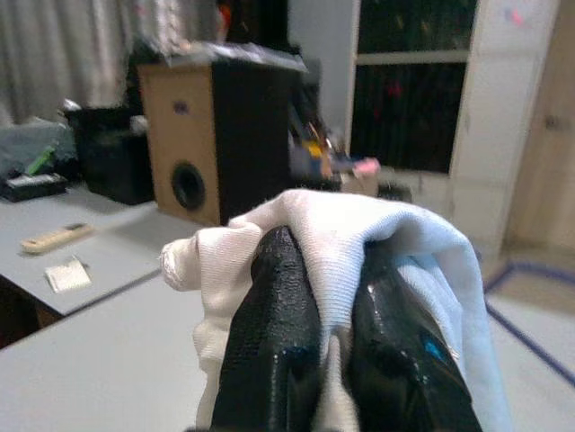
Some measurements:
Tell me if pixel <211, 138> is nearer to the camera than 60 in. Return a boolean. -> True
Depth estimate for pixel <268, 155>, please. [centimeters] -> 86.7 cm
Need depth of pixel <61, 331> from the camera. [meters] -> 0.479 m
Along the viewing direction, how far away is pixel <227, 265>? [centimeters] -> 10.8 cm
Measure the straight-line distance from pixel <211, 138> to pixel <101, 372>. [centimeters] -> 47.1 cm
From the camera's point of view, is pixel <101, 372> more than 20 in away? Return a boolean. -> False
